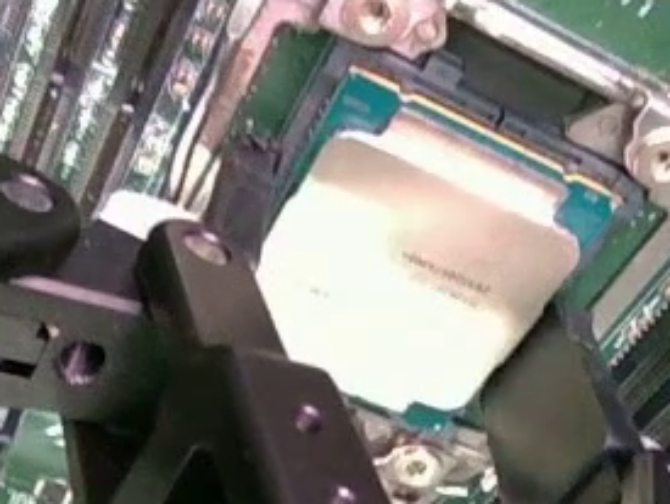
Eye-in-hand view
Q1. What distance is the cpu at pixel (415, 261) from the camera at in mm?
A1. 144 mm

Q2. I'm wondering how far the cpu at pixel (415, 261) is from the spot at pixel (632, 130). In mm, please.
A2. 36 mm

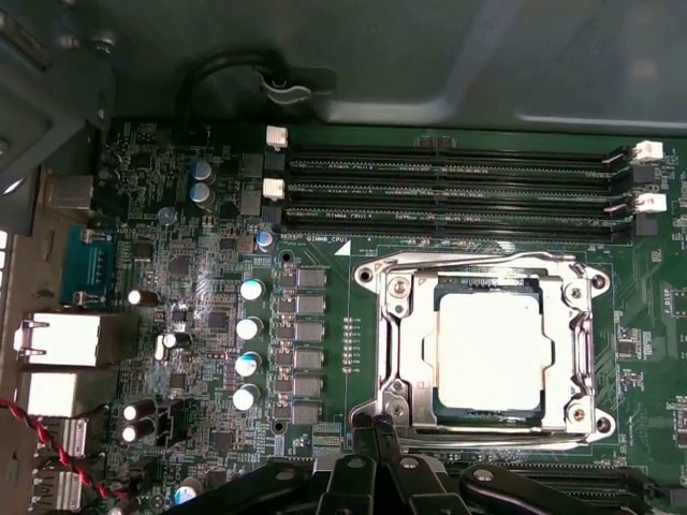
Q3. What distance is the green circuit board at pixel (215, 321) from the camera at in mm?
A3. 168 mm

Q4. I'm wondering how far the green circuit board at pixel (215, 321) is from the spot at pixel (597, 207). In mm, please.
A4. 161 mm

